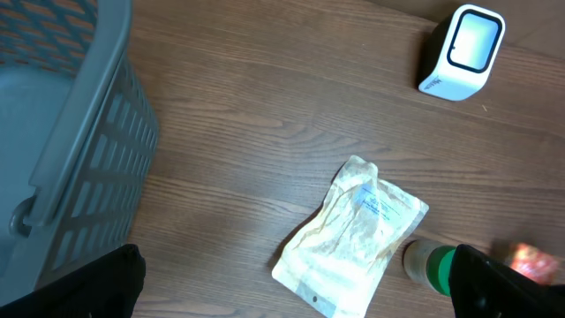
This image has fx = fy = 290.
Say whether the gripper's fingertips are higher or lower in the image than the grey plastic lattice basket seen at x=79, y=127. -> lower
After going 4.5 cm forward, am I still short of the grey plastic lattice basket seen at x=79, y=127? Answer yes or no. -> yes
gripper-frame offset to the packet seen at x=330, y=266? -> right 6.7 cm, down 24.6 cm, forward 23.2 cm
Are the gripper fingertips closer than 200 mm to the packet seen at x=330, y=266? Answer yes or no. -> no
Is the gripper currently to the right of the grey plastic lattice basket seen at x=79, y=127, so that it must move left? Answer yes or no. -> yes
